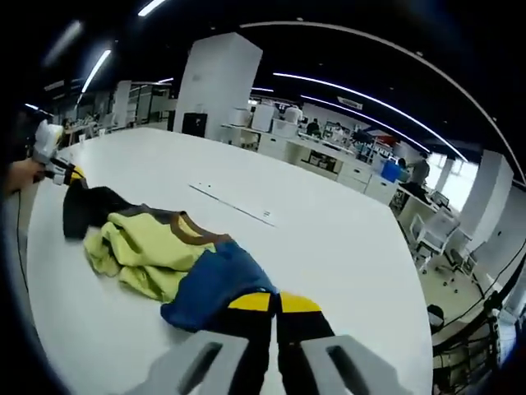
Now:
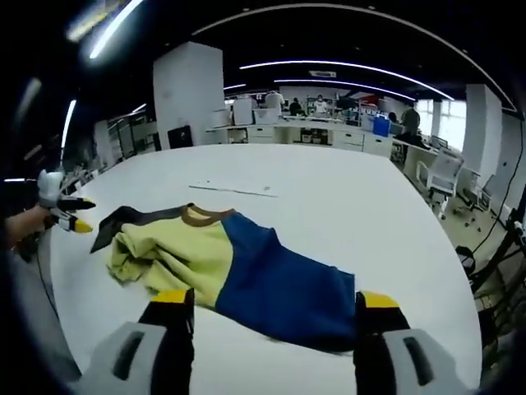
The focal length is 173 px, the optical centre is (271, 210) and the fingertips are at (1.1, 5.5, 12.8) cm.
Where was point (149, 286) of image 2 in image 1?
[124, 290]
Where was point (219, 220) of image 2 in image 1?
[212, 243]
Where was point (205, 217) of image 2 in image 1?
[196, 235]
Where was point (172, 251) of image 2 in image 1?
[153, 260]
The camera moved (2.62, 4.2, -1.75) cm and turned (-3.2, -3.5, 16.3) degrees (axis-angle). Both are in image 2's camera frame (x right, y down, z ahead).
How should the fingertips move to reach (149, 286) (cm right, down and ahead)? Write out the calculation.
Match in image 1: (124, 290)
Lens distortion: too large to triangulate
Depth by eye ≈ 19.4 cm
Right of the camera ≈ -18.2 cm
Down from the camera ≈ 11.4 cm
Offset = (right, down, depth) - fingertips = (-18.2, 11.4, 19.4) - (1.1, 5.5, 12.8) = (-19.3, 5.9, 6.6) cm
Would the fingertips close on that exact spot? no
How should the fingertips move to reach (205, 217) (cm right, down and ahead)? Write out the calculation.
Match in image 1: (196, 235)
Lens distortion: too large to triangulate
Depth by eye ≈ 34.7 cm
Right of the camera ≈ -14.0 cm
Down from the camera ≈ 1.5 cm
Offset = (right, down, depth) - fingertips = (-14.0, 1.5, 34.7) - (1.1, 5.5, 12.8) = (-15.1, -4.0, 21.9) cm
Would the fingertips close on that exact spot? no
